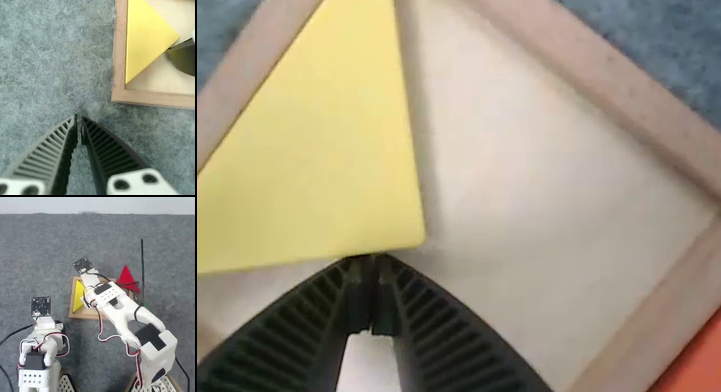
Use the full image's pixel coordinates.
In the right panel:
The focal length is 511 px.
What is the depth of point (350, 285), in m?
0.11
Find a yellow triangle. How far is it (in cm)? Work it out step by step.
Location: (309, 153)
Edges: (249, 102), (425, 227)
Size in the image = √((425 - 249)² + (227 - 102)²) = 216 px
Actual size ≈ 4.9 cm
Distance from the camera = focal length · actual size / size in the image = 511 · 4.9 / 216 = 11.6 cm
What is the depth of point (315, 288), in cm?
10.7
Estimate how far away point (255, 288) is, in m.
0.13
